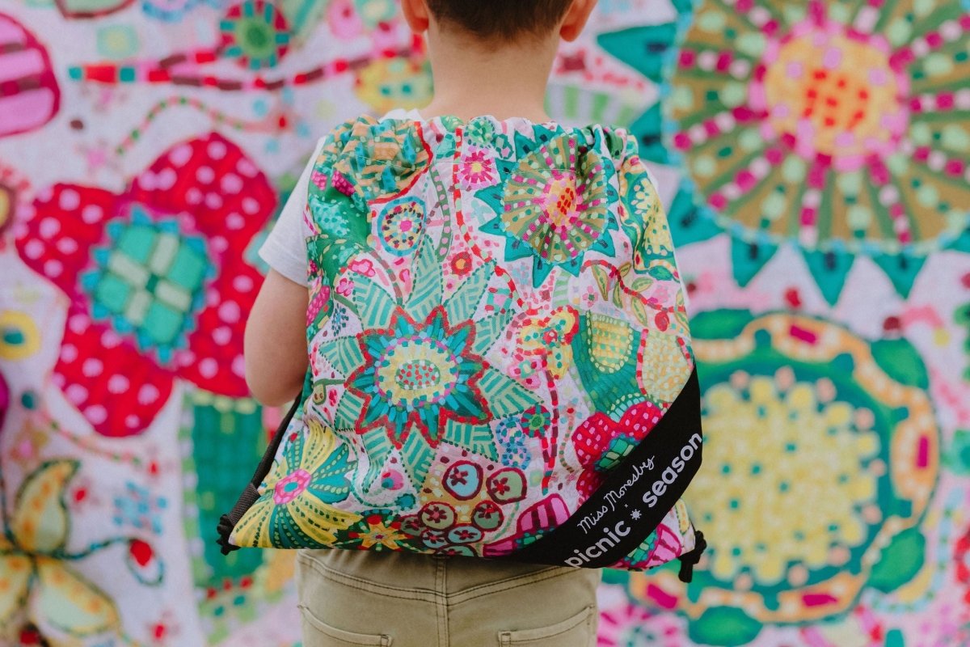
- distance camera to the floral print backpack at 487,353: 1.152 meters
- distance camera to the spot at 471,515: 1.166 meters
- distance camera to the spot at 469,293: 1.161 meters
